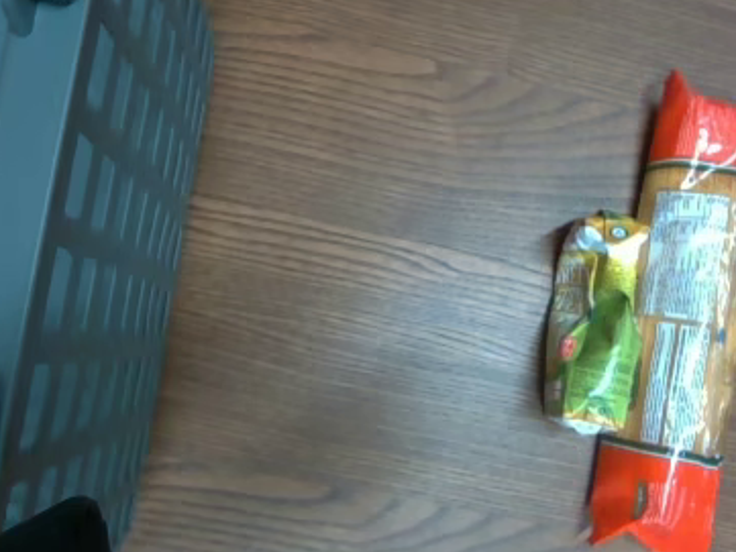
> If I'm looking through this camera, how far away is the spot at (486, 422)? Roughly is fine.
42 centimeters
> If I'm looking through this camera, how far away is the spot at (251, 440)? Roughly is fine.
42 centimeters
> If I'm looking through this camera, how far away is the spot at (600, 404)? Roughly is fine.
36 centimeters
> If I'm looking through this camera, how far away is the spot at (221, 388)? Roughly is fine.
43 centimeters
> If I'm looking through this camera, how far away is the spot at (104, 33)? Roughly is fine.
22 centimeters
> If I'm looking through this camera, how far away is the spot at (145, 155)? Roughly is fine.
30 centimeters
